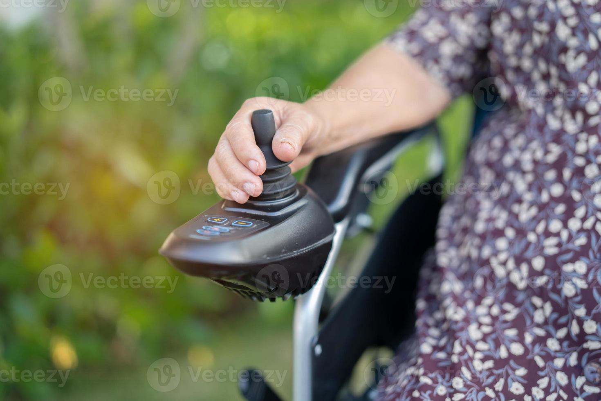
Estimate the distance that separates the wheelchair armrest seen at x=356, y=167 and the wheelchair controller seen at x=258, y=234. about 16.3cm
Length of the black joystick knob (longest side)? about 6.3cm
I'm trying to tell which is farther from the camera, the black joystick knob or the wheelchair armrest. the wheelchair armrest
Estimate depth: the wheelchair controller. about 55.0cm
Planning a pinch grasp on the wheelchair controller: how wide is it? about 9.3cm
